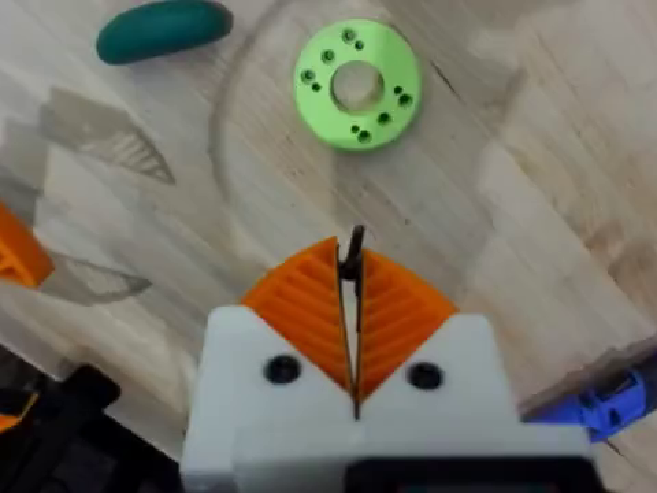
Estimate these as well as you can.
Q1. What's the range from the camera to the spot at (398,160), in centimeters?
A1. 38.2

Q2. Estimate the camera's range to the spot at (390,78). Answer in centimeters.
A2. 33.7

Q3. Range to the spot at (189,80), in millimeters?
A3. 362

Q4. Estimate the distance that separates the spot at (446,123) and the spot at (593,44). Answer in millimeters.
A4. 112

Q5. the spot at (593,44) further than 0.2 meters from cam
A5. yep

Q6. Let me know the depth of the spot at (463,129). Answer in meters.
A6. 0.369

